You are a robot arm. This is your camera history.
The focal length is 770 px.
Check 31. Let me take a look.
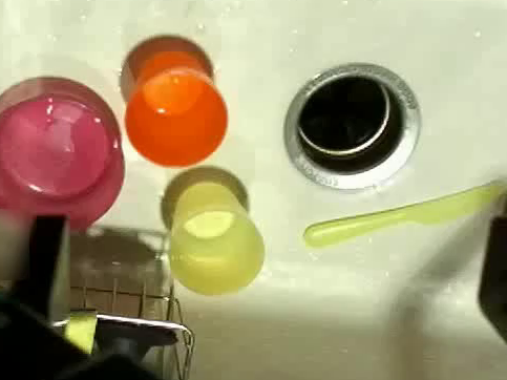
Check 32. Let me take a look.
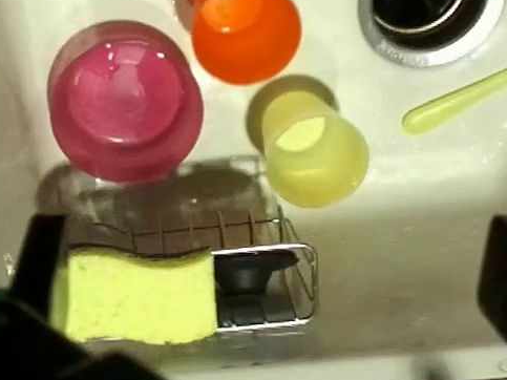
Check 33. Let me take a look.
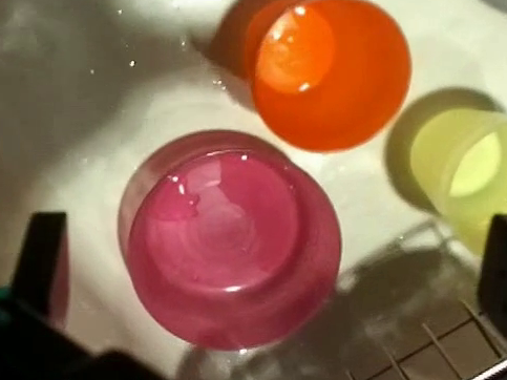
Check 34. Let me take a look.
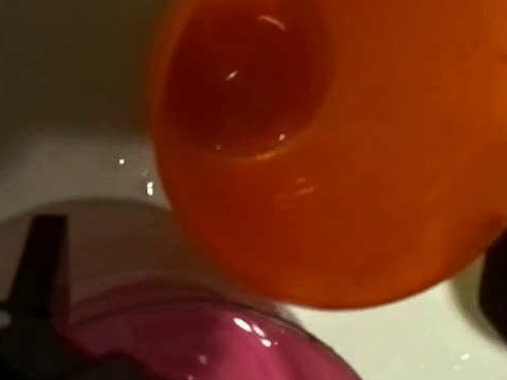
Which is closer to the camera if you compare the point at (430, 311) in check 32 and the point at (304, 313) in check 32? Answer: the point at (304, 313) in check 32
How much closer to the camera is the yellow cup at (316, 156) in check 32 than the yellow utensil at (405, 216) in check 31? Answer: 3.9 inches
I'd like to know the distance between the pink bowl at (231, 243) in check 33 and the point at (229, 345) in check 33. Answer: 2.4 inches
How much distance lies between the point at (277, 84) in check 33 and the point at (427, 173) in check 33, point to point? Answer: 4.0 inches
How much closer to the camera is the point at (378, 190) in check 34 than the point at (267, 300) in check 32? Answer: 15.8 inches
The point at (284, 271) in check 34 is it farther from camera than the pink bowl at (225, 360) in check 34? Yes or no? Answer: no
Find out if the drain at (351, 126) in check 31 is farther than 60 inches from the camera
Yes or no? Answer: no
